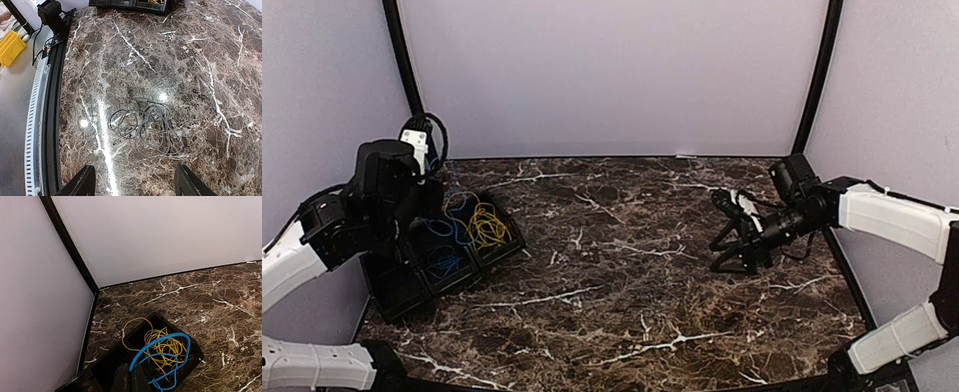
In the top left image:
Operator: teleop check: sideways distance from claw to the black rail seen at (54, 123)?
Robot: It comes to 19 cm left.
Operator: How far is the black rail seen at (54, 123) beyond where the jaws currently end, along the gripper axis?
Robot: The black rail seen at (54, 123) is 20 cm ahead.
